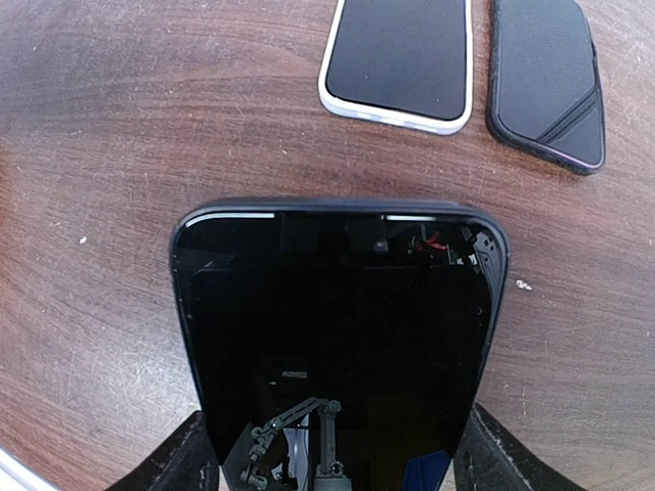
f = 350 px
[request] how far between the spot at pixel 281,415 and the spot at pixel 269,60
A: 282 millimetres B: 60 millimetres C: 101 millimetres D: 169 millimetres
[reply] D
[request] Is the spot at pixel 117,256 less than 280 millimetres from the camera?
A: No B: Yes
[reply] B
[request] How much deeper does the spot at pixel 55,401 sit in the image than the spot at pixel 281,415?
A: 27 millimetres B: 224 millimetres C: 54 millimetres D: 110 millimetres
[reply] C
